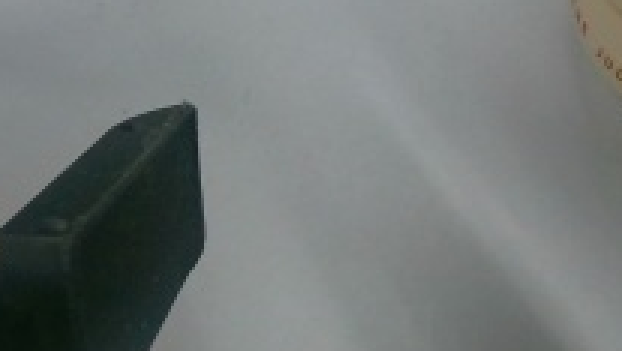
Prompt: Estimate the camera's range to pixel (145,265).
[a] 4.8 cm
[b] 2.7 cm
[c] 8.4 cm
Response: c

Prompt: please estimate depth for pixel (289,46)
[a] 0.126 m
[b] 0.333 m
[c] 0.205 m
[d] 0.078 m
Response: c

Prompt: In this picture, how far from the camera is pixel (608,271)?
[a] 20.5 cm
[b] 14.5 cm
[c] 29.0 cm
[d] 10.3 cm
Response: b

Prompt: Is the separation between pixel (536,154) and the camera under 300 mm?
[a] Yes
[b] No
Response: a

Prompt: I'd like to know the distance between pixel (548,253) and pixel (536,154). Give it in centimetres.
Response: 2.6 cm

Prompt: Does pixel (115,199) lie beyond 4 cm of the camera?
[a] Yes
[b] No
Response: a

